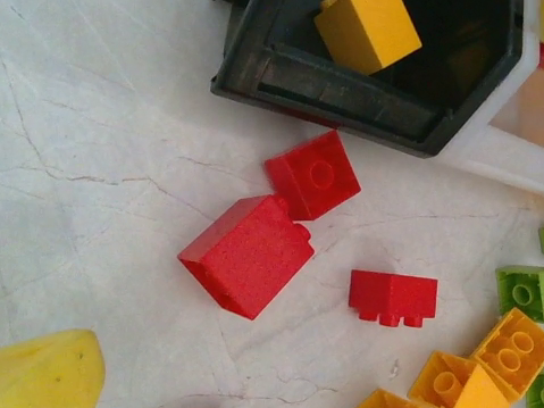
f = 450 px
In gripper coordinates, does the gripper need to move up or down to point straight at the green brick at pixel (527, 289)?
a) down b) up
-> a
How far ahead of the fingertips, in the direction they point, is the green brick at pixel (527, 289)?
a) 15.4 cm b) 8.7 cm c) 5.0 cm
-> a
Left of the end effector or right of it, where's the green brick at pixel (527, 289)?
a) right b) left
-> a
